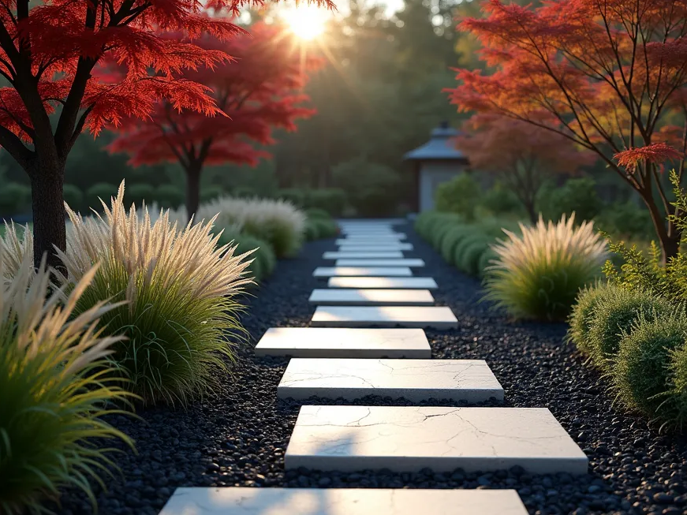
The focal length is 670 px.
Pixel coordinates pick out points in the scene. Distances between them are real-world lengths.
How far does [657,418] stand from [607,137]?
3713 mm

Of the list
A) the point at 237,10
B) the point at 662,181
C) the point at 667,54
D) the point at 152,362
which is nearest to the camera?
the point at 152,362

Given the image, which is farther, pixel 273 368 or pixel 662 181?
pixel 662 181

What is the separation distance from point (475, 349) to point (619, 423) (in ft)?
5.15

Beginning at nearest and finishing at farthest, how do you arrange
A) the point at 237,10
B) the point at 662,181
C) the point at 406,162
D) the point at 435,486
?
the point at 435,486 → the point at 237,10 → the point at 662,181 → the point at 406,162

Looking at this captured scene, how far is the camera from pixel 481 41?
6089 mm

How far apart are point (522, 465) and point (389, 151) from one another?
25837 mm

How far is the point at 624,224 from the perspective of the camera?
1108cm

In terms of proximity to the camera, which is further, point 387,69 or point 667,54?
point 387,69

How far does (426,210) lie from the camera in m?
20.3

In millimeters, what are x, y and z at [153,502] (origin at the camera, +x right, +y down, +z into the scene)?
(-685, 885, 2375)

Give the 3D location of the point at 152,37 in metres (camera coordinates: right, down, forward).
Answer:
(-1.02, -1.17, 3.55)

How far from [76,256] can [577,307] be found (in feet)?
10.7

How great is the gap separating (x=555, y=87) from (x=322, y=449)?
467 centimetres

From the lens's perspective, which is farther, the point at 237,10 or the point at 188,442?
the point at 237,10

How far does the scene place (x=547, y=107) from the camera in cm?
628

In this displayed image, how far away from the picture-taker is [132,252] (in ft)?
11.1

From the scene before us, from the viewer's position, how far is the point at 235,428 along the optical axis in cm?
316

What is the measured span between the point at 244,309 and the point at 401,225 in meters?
14.2

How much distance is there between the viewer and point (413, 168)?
27.2 m

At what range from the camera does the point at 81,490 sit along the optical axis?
241 cm

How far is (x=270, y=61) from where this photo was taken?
914 centimetres

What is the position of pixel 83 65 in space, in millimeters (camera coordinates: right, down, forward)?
(-1481, -1090, 3785)
